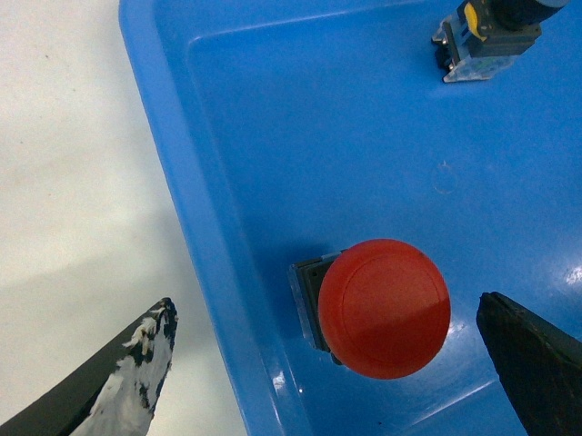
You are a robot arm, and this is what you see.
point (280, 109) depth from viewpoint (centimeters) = 18.3
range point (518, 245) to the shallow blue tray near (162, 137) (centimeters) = 18.9
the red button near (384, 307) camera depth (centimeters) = 9.9
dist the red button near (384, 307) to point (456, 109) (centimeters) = 15.4
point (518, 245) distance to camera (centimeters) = 20.2
